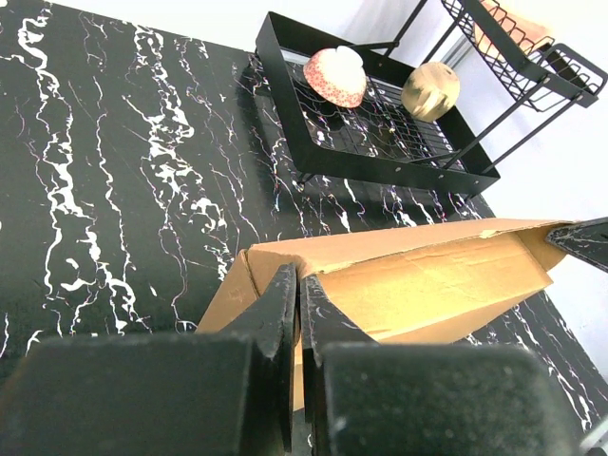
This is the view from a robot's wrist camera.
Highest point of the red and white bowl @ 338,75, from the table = 0.082 m
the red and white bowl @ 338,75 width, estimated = 0.105 m
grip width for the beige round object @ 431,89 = 0.108 m
